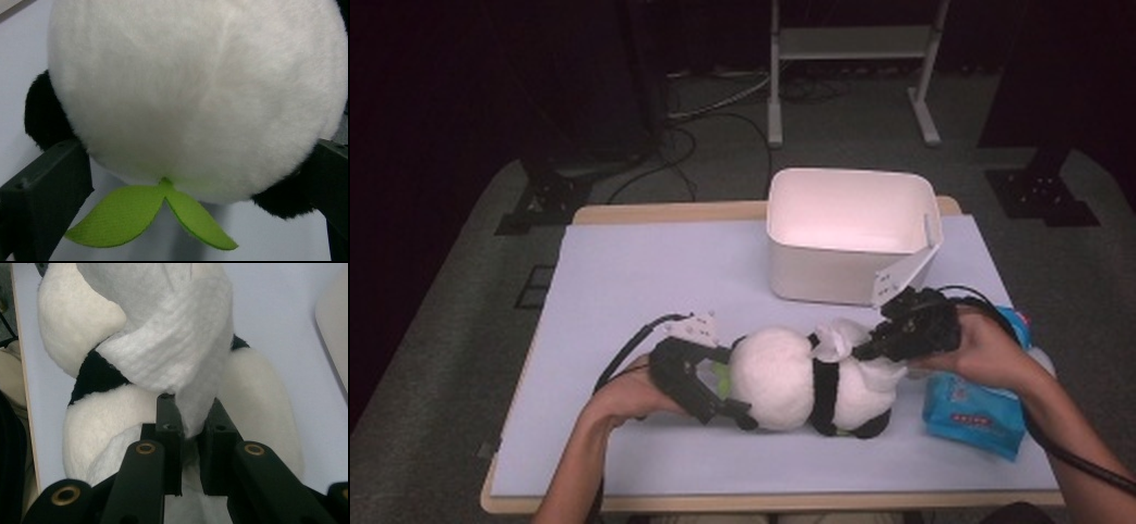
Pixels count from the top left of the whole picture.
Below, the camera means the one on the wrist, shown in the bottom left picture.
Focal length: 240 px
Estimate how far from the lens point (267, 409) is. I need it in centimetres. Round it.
Roughly 13 centimetres from the viewpoint.

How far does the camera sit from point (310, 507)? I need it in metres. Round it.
Somewhere near 0.05 metres.

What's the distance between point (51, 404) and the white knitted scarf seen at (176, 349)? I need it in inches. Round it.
About 8 inches, straight-line.

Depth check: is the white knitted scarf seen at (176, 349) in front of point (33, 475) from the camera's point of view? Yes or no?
yes

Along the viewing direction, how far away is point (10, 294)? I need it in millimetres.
It's roughly 1106 millimetres from the lens.

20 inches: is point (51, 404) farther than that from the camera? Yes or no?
no

